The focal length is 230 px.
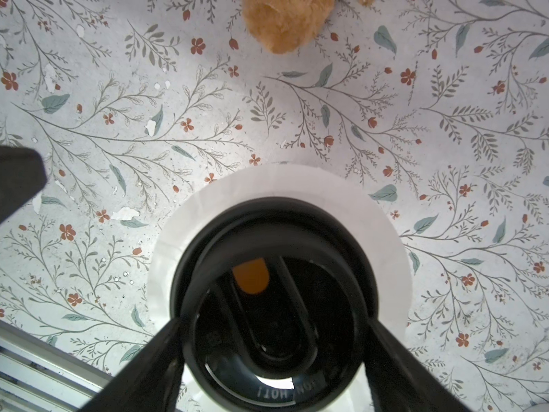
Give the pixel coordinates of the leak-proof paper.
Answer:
[389, 228]

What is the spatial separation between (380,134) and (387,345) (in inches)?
9.62

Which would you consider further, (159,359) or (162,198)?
(162,198)

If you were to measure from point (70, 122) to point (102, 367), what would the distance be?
0.932 ft

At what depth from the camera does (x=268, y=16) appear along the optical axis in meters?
0.19

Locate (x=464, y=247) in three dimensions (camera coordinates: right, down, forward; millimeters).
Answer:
(239, 48, 290)

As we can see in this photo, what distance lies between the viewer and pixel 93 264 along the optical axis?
0.28m

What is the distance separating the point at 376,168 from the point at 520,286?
0.24 m

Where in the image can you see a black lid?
(275, 220)

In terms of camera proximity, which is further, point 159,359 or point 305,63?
point 305,63

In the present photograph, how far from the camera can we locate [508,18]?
258 millimetres

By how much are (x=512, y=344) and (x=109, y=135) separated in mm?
563

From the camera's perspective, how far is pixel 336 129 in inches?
10.61

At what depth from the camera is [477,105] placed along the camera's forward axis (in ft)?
0.89

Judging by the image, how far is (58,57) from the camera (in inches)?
9.88

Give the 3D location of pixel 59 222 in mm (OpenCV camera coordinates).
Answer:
(-256, 18, 273)

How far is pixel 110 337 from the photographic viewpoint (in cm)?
29.2

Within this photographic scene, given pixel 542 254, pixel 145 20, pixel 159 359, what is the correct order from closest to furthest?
pixel 159 359 → pixel 145 20 → pixel 542 254

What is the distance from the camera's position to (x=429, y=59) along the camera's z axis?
0.859 feet
